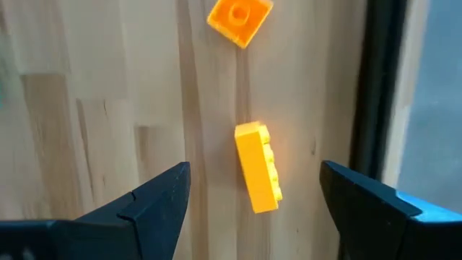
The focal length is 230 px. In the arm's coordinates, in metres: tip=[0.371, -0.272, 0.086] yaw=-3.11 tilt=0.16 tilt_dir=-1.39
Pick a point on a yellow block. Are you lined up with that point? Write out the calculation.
Yellow block: pixel (258, 167)
Going straight down, the gripper lands at: (252, 141)
Gap right in the picture ≈ 0.004 m
Gap up in the picture ≈ -0.020 m
Picture right, in the arm's axes = (cos(yaw), sin(yaw)) = (cos(-3.11), sin(-3.11)) = (-1.000, -0.032)
Picture up, in the arm's axes = (-sin(yaw), cos(yaw)) = (0.032, -1.000)
Move = gap right × picture right + gap up × picture up = 0.004 × (-1.000, -0.032) + (-0.020) × (0.032, -1.000) = (-0.005, 0.020) m
Target = tip + move = (0.371, -0.272) + (-0.005, 0.020) = (0.366, -0.252) m
Distance to move = √((-0.005)² + 0.020²) = 0.021 m
Lined up (within 0.02 m)? 0.021 ≥ 0.02, so no
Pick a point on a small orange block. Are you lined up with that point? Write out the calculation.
Small orange block: pixel (240, 17)
Going straight down, the gripper lands at: (252, 141)
Gap right in the picture ≈ -0.008 m
Gap up in the picture ≈ 0.082 m
Picture right, in the arm's axes = (cos(yaw), sin(yaw)) = (cos(-3.11), sin(-3.11)) = (-1.000, -0.032)
Picture up, in the arm's axes = (-sin(yaw), cos(yaw)) = (0.032, -1.000)
Move = gap right × picture right + gap up × picture up = -0.008 × (-1.000, -0.032) + 0.082 × (0.032, -1.000) = (0.011, -0.082) m
Target = tip + move = (0.371, -0.272) + (0.011, -0.082) = (0.382, -0.354) m
Distance to move = √(0.011² + (-0.082)²) = 0.083 m
Lined up (within 0.02 m)? 0.083 ≥ 0.02, so no
